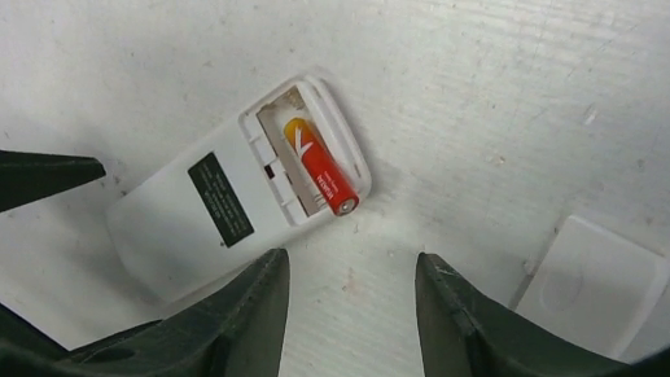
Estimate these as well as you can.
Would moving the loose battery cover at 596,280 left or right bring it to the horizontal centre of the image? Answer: left
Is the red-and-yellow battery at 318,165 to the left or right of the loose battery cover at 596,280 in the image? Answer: left
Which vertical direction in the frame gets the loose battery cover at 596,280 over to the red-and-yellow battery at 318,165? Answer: up
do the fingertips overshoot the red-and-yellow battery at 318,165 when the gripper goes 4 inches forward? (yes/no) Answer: yes
